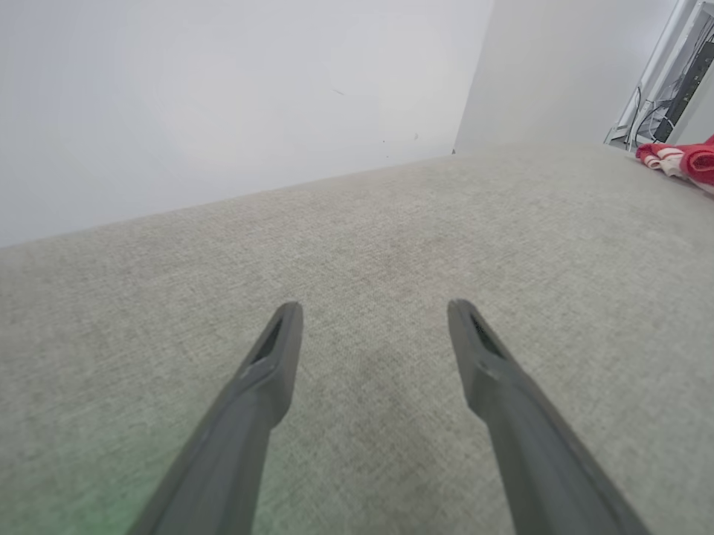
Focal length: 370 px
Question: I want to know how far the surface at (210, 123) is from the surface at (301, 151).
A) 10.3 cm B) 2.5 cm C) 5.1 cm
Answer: A

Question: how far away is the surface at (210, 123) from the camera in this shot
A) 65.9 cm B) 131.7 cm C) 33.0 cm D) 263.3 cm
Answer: C

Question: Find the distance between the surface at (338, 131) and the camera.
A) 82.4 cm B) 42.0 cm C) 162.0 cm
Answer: B

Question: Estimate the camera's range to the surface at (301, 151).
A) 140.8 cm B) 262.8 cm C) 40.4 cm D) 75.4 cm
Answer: C

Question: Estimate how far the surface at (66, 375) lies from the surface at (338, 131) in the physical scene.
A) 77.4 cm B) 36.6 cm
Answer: B

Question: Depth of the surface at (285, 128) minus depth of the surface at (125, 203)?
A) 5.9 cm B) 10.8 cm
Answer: A

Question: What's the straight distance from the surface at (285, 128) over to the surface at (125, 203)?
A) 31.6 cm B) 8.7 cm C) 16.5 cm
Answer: C

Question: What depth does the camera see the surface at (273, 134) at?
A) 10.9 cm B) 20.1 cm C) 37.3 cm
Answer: C

